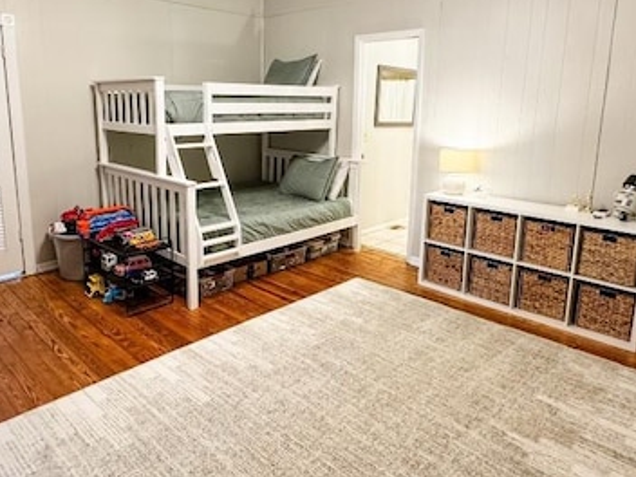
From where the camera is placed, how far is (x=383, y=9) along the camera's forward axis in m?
3.99

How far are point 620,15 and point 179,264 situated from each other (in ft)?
10.7

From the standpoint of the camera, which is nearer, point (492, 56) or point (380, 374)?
point (380, 374)

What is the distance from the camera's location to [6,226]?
11.3 feet

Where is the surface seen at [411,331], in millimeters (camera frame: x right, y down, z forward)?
(551, 556, 3106)

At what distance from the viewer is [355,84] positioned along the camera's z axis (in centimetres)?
433

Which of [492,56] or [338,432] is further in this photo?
[492,56]

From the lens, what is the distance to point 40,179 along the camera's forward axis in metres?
3.55

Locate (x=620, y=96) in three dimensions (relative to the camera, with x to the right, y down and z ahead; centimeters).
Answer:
(188, -91, 313)

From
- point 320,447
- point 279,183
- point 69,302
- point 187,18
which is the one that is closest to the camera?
point 320,447

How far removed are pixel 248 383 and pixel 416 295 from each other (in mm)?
1645

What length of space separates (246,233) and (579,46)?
2593 millimetres

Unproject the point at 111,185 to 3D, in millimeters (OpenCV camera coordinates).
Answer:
(-1749, -454, 3843)

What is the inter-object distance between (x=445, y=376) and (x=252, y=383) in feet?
3.29

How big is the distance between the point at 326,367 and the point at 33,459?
55.1 inches

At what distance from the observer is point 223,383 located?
2.46m

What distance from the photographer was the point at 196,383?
2.45 meters

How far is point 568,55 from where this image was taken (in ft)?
10.7

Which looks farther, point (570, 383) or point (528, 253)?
point (528, 253)

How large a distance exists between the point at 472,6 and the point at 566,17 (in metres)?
0.65

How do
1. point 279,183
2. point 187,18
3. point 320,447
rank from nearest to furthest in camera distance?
point 320,447 → point 187,18 → point 279,183

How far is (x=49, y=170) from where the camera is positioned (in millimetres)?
3579

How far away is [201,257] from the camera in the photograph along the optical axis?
324 centimetres
